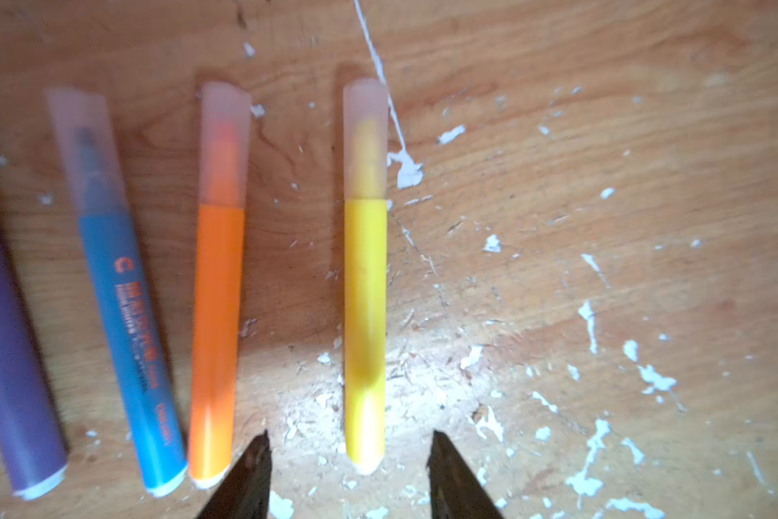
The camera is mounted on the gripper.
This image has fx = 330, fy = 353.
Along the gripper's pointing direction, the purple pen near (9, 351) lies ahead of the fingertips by 2.8 centimeters.
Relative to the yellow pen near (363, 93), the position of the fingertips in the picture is lower.
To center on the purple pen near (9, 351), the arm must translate left.
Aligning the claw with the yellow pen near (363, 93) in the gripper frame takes 0.8 centimeters to the right and 8.7 centimeters up.
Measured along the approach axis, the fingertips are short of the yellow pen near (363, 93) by 6.5 centimeters.
